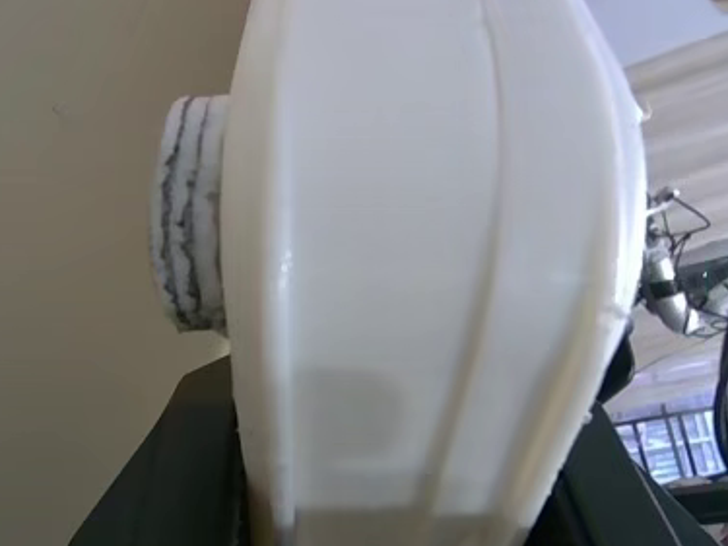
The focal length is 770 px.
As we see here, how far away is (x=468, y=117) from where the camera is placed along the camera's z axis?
0.198ft

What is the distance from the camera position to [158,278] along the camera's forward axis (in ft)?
0.221

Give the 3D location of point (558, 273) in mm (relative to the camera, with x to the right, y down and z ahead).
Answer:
(14, 0, 58)

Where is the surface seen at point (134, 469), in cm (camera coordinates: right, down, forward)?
(-2.1, 1.8, 6.8)

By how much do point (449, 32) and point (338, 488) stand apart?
38mm

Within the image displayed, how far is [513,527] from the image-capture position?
0.064 m

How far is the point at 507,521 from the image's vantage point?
64 mm

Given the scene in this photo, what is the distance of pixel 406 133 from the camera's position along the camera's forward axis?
0.059 meters

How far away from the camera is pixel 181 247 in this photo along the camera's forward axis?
0.217ft

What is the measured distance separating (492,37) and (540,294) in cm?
2.2

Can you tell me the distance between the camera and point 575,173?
0.195 feet

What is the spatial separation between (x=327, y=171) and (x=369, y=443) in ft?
0.070

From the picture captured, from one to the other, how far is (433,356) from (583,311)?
0.037ft

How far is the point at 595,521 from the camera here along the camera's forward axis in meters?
0.064

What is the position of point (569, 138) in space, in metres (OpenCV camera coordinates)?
(0.015, -0.010, 0.060)

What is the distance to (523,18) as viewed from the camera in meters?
0.065

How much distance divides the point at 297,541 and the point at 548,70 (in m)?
0.044
